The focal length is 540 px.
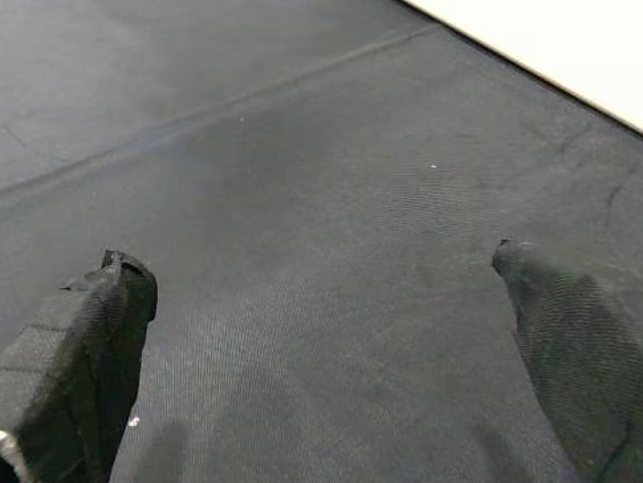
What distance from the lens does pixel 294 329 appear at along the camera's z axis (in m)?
0.17

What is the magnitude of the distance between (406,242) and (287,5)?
17.9cm

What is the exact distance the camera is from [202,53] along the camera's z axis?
0.849ft

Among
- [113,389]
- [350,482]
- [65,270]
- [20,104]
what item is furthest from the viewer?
[20,104]

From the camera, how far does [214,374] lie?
0.15 metres

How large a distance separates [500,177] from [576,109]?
6.8 centimetres

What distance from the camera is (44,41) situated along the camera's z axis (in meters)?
0.26

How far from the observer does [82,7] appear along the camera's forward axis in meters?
0.28

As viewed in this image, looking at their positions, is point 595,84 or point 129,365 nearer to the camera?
point 129,365

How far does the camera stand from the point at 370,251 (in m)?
0.19

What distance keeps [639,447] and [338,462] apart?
85mm

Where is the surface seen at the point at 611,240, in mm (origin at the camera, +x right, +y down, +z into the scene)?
(104, 0, 199)

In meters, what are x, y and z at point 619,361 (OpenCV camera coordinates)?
(0.038, 0.015, 0.072)

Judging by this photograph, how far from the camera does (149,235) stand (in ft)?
0.60

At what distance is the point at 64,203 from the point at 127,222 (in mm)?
26

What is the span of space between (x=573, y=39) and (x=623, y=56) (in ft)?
0.07

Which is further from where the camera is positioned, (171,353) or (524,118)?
(524,118)

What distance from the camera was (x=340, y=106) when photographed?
238mm

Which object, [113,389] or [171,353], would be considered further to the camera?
[171,353]

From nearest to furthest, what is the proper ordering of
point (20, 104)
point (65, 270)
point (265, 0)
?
point (65, 270)
point (20, 104)
point (265, 0)

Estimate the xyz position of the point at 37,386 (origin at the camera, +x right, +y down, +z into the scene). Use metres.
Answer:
(-0.033, 0.017, 0.061)

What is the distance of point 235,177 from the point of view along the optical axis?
0.20m

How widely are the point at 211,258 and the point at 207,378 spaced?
43 millimetres
